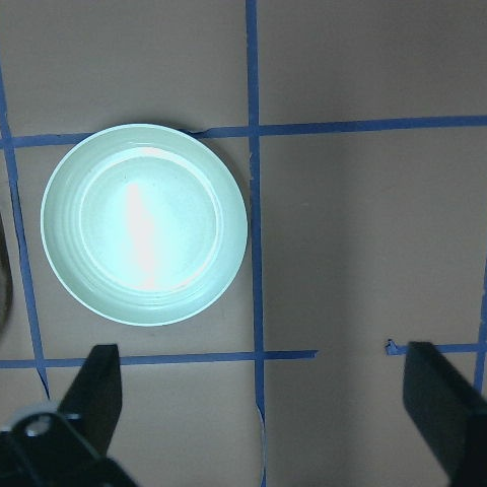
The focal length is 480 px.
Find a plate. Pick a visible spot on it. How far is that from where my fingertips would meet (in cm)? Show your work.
Where the fingertips would meet: pixel (261, 356), depth ≈ 15.9 cm
Plate: pixel (145, 228), depth ≈ 47.1 cm
Ahead = object depth - fingertip depth = 47.1 - 15.9 = 31.2 cm
Right of the fingertips ≈ -9.2 cm
Down from the fingertips ≈ -5.1 cm
Total distance = sqrt(ahead^2 + right^2 + down^2) = sqrt(31.2^2 + (-9.2)^2 + (-5.1)^2) = 32.9 cm
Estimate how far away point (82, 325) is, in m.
0.51
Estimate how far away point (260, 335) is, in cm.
50.9
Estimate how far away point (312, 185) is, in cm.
46.6
